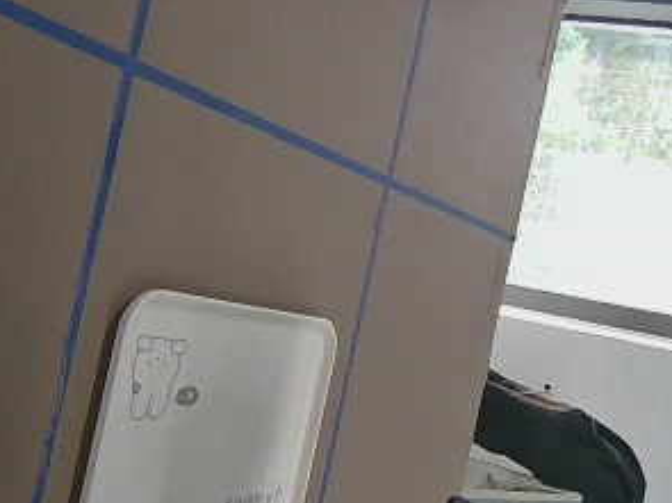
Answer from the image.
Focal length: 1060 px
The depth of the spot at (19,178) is 26.2 inches.
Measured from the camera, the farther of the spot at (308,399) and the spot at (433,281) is the spot at (433,281).
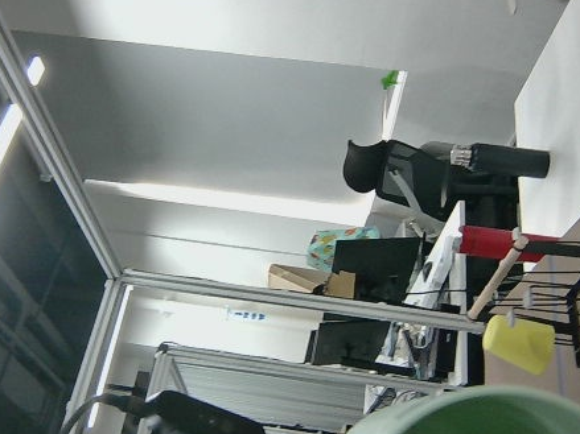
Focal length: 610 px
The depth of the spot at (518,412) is 8.1 inches.
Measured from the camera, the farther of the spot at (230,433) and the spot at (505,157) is the spot at (505,157).
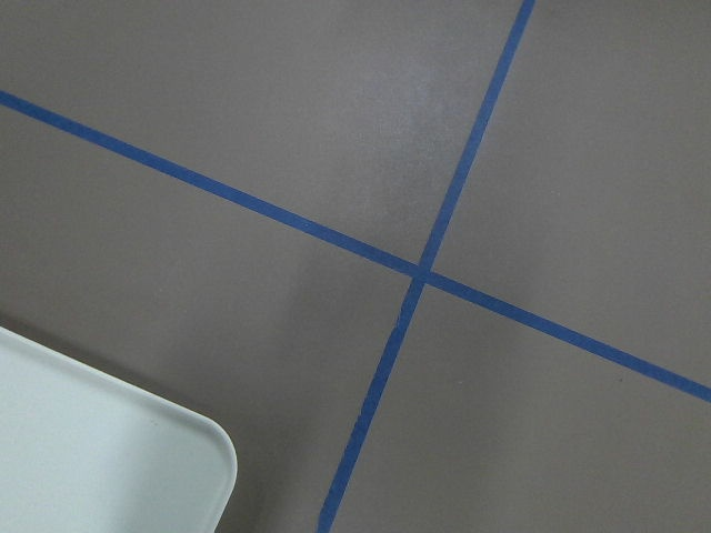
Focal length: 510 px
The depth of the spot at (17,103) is 15.0 inches.
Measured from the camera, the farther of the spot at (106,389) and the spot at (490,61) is the spot at (490,61).
